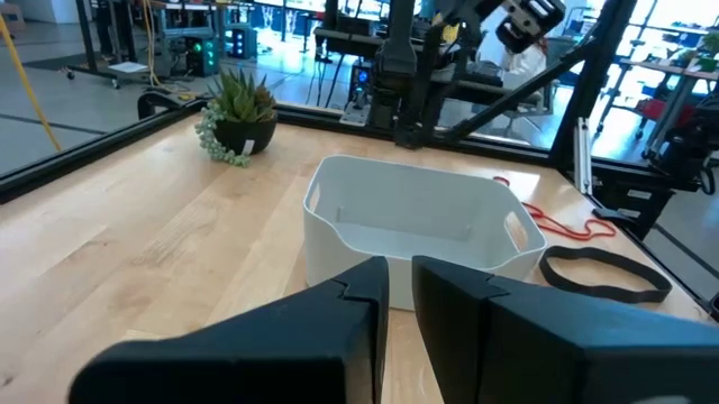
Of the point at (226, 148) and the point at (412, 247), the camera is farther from the point at (226, 148).
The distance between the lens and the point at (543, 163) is 72 cm.
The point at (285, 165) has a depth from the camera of 55 cm.
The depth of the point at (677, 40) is 336 cm.
